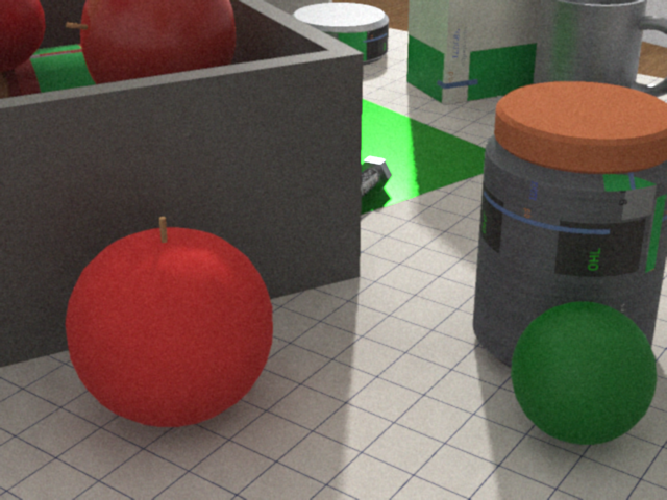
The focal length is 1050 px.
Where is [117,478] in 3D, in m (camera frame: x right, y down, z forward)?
(-0.083, 0.088, 0.404)

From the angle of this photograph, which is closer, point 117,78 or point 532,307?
point 532,307

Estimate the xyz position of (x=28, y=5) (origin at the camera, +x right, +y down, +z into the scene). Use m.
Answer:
(-0.174, -0.140, 0.599)

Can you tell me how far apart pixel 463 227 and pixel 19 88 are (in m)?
0.277

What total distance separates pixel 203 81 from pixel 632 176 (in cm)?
18.7

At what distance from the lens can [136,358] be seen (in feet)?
1.281

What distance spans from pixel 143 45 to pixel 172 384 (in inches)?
7.47

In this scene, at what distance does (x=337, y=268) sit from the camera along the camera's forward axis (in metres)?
0.539

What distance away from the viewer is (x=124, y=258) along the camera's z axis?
405 mm

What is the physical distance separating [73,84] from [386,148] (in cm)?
21.0

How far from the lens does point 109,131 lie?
450 mm

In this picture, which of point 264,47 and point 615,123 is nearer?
point 615,123

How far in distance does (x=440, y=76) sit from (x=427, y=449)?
0.424 meters

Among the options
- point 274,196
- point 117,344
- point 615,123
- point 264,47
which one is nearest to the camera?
point 117,344

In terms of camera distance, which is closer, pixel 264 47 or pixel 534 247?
pixel 534 247

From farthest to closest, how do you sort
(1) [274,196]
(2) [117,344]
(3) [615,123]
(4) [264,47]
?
(4) [264,47] → (1) [274,196] → (3) [615,123] → (2) [117,344]

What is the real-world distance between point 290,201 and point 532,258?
5.11 inches

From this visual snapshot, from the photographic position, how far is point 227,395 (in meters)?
0.409

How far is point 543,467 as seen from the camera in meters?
0.410

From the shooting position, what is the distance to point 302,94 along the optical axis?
1.599 ft

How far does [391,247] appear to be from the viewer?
580 millimetres

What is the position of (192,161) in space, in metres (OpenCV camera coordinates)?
(-0.064, -0.040, 0.475)

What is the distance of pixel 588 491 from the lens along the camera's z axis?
398 mm
